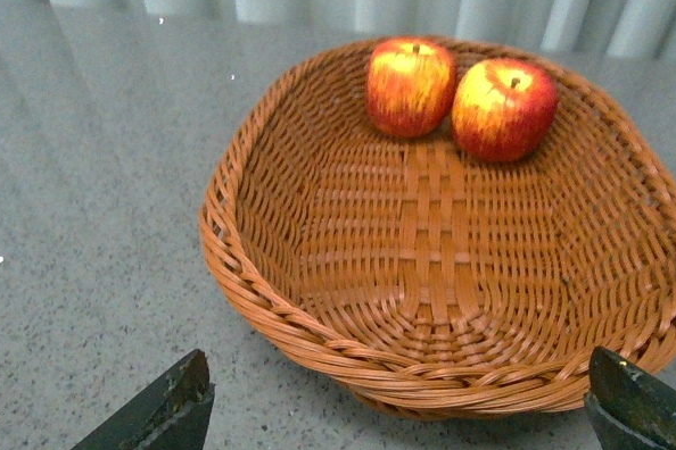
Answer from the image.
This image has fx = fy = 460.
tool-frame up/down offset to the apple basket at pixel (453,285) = Down 6.8 centimeters.
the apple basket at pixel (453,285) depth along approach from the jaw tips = 13.1 centimeters.
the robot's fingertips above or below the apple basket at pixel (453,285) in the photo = Below.
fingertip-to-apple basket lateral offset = Right 4.8 centimeters.
